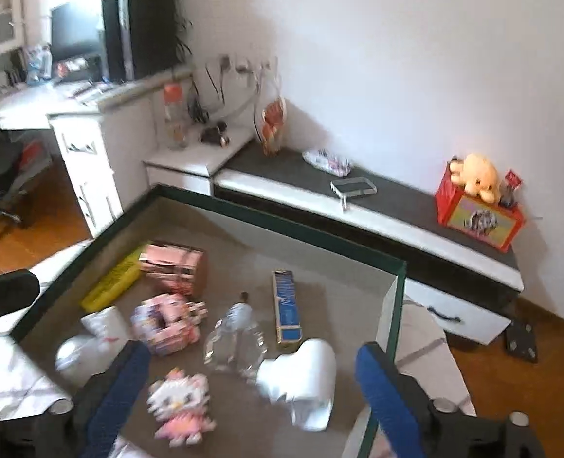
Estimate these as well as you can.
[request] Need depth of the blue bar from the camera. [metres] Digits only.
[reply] 0.258
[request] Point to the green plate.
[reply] no green plate in this image
